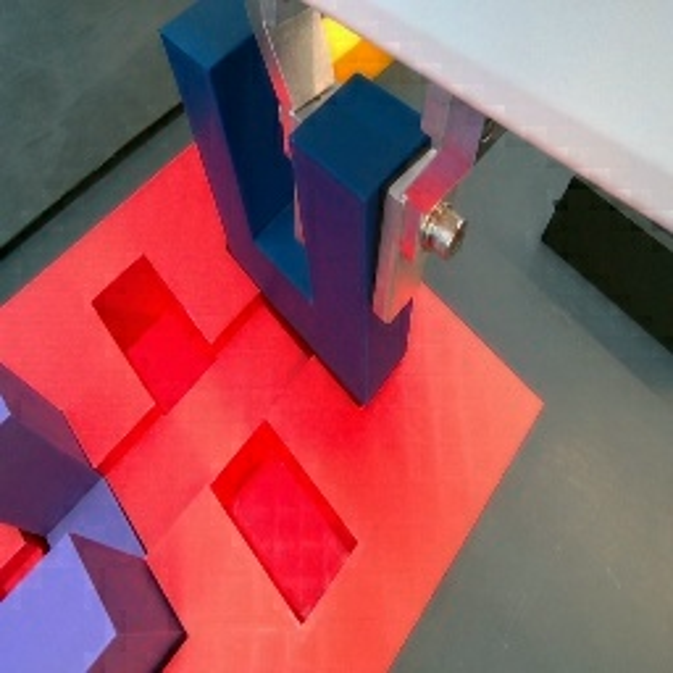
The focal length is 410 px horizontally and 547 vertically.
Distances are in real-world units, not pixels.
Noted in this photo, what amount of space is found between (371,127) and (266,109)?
0.198 feet

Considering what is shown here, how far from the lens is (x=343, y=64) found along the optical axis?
0.323 metres

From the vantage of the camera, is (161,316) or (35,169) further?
(35,169)

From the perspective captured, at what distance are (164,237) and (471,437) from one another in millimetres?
183

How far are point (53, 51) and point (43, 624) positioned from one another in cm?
30.3

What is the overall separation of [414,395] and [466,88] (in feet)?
0.458

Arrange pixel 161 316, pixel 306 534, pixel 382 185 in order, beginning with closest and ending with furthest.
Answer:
pixel 382 185
pixel 306 534
pixel 161 316

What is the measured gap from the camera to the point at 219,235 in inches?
9.21

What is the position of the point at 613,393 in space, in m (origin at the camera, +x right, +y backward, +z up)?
(0.179, -0.256, -0.025)

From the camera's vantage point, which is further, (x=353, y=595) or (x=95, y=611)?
(x=353, y=595)

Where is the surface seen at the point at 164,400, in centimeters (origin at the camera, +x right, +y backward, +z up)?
(-9.7, -24.2, -2.7)

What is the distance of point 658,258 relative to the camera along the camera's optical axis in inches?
9.53

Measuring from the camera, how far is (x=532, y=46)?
0.209 ft

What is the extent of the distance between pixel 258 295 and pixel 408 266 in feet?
0.370

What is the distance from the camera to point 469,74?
0.070 m

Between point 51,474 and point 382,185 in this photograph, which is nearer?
point 382,185

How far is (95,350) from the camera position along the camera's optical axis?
0.686 ft

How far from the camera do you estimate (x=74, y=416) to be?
0.197 metres

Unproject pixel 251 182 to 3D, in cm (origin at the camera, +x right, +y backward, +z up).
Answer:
(-3.2, -17.1, 4.9)

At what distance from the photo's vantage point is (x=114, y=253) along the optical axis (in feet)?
0.753

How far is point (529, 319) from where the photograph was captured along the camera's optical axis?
0.903 feet

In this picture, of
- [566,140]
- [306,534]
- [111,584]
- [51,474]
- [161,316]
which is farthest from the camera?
[161,316]

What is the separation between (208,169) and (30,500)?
0.127 metres
